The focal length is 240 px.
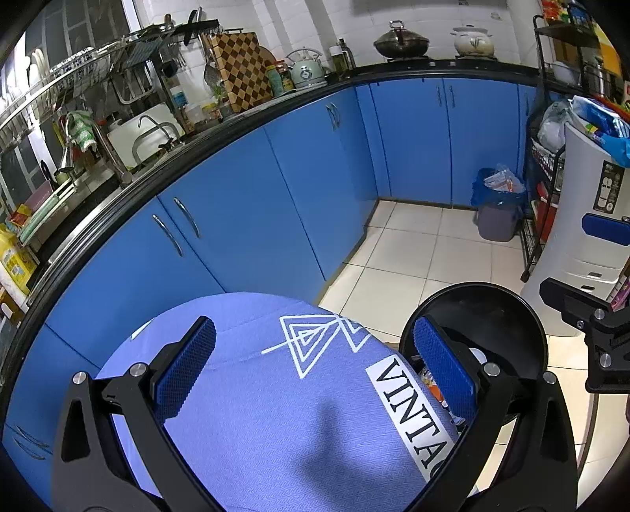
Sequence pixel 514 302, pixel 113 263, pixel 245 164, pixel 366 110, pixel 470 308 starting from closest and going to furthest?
pixel 514 302, pixel 470 308, pixel 113 263, pixel 245 164, pixel 366 110

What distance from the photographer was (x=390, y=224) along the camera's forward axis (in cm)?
128.5

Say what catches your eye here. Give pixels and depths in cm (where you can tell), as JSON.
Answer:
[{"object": "bin", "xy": [492, 315], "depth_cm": 30.6}, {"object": "black wire rack", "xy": [543, 189]}, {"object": "purple cloth", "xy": [276, 394], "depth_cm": 21.4}]

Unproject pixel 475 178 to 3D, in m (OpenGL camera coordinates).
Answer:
(0.829, 0.389, -1.009)

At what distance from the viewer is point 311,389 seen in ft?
0.687

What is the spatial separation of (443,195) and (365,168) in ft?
1.527

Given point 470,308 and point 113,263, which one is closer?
point 470,308

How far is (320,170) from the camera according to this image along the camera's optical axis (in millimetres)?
873

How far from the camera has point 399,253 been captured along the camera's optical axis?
43.82 inches

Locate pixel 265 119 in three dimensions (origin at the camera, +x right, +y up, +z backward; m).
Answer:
(-0.140, 0.387, -0.616)

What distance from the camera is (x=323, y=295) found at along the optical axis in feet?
3.463

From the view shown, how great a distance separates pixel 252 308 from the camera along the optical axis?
1.027ft

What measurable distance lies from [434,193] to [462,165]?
0.251m

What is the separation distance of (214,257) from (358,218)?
2.640ft

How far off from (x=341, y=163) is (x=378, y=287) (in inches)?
21.61

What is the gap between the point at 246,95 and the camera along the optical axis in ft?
3.104

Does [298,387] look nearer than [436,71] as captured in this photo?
Yes

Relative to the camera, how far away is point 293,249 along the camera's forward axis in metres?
0.827
